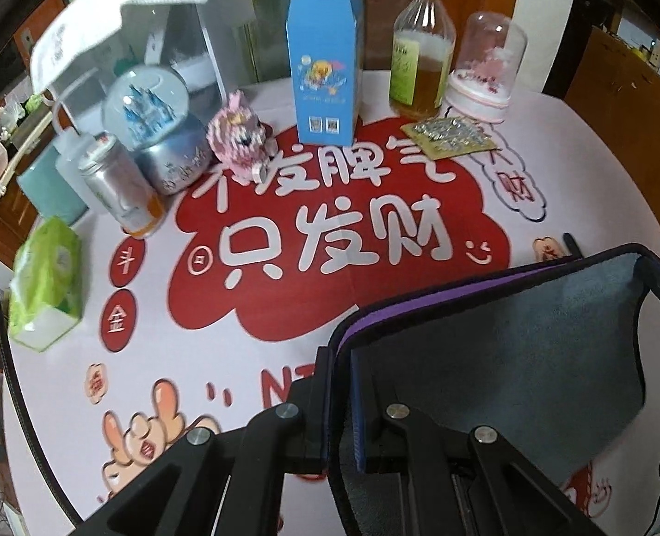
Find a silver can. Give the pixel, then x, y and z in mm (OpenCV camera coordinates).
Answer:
(118, 188), at (-196, -77, 203)

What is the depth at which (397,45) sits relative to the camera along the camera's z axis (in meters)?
0.249

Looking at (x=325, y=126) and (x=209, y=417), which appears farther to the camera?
(x=325, y=126)

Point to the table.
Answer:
(592, 165)

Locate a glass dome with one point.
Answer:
[488,68]

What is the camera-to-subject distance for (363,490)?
0.110 metres

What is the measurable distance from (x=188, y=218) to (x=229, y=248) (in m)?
0.069

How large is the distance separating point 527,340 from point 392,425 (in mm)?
136

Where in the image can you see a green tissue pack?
(46, 286)

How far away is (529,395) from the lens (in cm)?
13.7

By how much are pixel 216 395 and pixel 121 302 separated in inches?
5.61

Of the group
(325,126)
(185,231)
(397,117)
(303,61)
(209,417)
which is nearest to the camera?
(209,417)

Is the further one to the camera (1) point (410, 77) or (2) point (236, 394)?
(1) point (410, 77)

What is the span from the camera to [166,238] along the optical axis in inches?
10.15

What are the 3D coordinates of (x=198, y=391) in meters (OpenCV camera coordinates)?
(-0.102, 0.093, 0.188)

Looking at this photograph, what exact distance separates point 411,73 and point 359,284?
0.258m

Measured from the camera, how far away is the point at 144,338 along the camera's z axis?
0.684 feet

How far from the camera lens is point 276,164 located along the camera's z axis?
0.971 feet

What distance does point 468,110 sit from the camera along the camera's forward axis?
33.4 cm

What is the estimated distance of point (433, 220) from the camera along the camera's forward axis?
0.251 meters

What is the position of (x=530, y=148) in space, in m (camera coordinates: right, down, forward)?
(0.289, -0.180, 0.313)

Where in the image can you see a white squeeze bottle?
[71, 156]

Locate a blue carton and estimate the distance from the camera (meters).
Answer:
[326, 68], 0.219 meters
